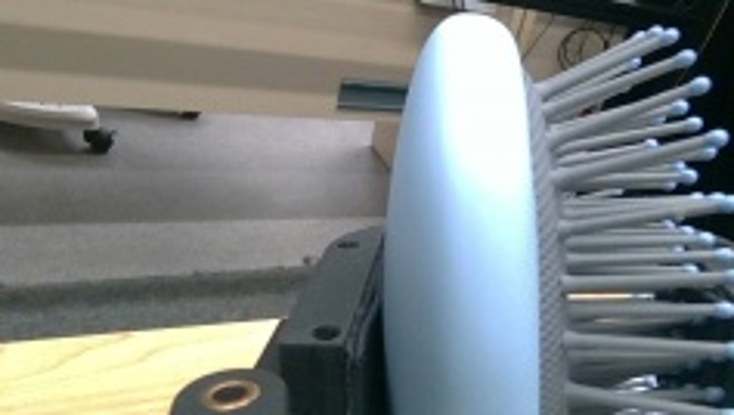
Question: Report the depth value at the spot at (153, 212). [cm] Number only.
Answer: 161.5

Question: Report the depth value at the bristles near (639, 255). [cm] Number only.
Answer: 8.5

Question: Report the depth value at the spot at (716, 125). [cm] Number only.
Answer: 126.1

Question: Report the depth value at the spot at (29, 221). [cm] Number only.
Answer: 150.0

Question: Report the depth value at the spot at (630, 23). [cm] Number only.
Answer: 116.2

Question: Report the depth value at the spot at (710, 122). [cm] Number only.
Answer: 126.0

